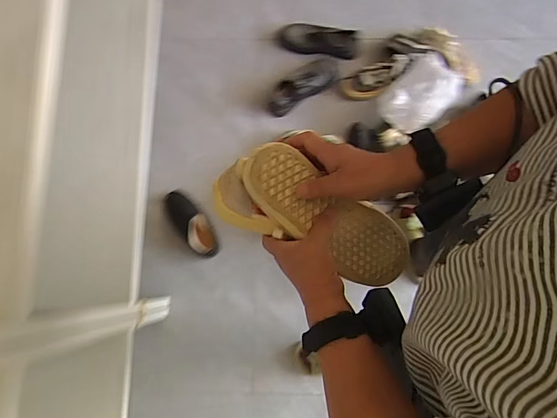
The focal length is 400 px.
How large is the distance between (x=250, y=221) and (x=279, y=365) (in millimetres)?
857

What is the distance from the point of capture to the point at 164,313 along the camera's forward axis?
1.202 meters

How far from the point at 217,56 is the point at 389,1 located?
0.628 m

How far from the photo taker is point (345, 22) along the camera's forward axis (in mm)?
1386

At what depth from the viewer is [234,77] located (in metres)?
1.383

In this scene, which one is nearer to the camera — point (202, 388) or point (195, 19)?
point (202, 388)

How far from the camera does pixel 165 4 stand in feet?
4.474

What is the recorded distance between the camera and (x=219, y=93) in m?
1.384

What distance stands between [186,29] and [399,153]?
1.184m

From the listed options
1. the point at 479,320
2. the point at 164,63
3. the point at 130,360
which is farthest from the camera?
the point at 164,63

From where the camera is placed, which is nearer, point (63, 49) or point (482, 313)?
point (482, 313)

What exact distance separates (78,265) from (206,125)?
63.0 centimetres

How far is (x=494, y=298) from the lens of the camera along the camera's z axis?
260 mm

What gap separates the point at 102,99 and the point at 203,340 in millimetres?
825

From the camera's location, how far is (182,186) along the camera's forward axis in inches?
53.21

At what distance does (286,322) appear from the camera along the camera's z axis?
120.9 cm

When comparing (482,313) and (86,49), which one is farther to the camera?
(86,49)

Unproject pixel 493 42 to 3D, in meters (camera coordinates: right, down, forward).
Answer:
(0.672, -0.521, 1.251)

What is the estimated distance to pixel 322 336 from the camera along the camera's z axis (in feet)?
1.345

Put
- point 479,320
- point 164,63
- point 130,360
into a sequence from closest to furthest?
1. point 479,320
2. point 130,360
3. point 164,63

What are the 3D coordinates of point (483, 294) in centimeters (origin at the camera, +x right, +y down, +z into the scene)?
(13.8, 5.7, 27.0)

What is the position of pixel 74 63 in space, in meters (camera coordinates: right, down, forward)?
(-0.623, -0.443, 1.220)

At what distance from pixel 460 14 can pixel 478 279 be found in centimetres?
136.5
